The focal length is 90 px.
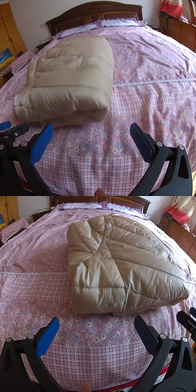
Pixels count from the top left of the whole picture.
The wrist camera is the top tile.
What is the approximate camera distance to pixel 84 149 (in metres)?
0.14

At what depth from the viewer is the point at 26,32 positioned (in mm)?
1372

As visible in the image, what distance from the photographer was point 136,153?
120 mm

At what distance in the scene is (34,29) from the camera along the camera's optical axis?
1.38m

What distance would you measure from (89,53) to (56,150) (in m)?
0.20

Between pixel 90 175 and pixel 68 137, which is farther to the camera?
pixel 68 137

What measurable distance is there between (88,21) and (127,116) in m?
1.96

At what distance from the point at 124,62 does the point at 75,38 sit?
924mm

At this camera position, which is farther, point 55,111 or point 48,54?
point 48,54

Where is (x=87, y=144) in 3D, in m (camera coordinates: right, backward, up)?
(-0.016, -0.142, -0.077)

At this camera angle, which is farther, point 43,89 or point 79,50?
point 79,50

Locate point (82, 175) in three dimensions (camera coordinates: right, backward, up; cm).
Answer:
(-2.2, -10.8, -12.3)

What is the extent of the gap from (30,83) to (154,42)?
2.399 feet

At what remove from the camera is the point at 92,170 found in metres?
0.11

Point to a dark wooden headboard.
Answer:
(95,13)

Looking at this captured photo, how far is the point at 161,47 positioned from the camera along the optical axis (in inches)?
15.57

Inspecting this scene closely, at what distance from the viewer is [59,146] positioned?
144mm

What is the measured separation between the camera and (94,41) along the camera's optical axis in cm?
23.8
